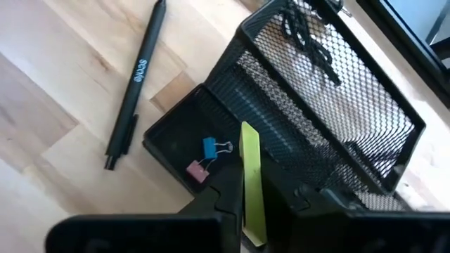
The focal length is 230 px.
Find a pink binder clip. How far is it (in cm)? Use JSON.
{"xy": [197, 169], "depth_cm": 17.9}
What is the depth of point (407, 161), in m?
0.11
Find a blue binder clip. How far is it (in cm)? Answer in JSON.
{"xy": [212, 148], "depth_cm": 18.5}
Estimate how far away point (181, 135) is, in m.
0.18
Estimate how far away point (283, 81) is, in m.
0.10
